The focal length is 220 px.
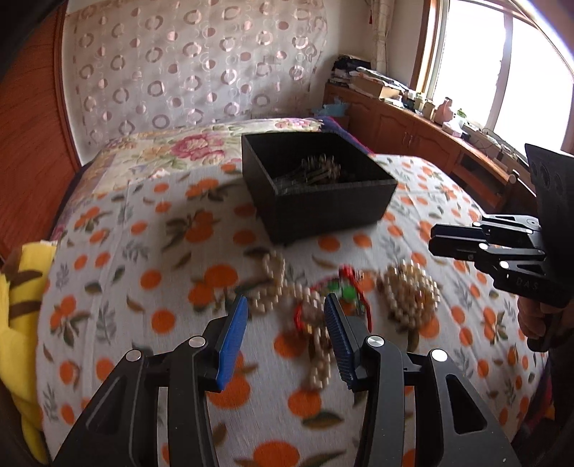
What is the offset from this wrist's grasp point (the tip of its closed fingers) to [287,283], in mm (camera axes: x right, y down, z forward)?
(0, -4, 41)

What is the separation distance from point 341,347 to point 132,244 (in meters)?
0.21

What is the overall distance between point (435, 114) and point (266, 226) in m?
1.74

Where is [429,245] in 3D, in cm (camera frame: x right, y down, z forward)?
(12.2, 0.1, 16.0)

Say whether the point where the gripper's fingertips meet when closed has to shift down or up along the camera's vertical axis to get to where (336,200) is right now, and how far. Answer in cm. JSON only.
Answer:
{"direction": "up", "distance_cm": 7.1}

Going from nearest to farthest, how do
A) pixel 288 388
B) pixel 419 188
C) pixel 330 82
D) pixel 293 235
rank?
pixel 288 388 → pixel 293 235 → pixel 419 188 → pixel 330 82

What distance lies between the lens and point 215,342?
7.9 centimetres

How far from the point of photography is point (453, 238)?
0.14 meters

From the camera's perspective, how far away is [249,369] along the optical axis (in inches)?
4.97

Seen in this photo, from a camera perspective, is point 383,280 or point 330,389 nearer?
point 330,389

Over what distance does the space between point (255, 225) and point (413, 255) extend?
6.55 inches

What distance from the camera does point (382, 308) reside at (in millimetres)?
164

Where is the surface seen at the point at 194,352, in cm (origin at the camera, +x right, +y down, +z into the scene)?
(-3.4, 4.0, 7.0)

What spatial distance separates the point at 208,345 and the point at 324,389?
90 millimetres

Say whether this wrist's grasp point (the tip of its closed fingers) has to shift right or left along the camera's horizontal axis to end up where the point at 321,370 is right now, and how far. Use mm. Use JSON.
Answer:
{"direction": "right", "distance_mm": 23}

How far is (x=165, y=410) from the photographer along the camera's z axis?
0.10 metres

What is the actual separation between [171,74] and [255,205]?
75.72 inches

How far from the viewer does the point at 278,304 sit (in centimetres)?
16.0

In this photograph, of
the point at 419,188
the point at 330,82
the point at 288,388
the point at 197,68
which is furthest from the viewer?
the point at 330,82

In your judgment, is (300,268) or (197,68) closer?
(300,268)

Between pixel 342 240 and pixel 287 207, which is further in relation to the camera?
pixel 342 240

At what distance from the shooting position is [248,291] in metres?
0.17

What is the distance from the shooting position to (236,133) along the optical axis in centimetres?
104.8

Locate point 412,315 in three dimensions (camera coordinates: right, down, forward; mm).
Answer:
(103, 59, 155)

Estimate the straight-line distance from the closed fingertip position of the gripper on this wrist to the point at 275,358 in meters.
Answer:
0.04

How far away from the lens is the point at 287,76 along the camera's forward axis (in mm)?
1616

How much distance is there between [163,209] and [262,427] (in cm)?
22.8
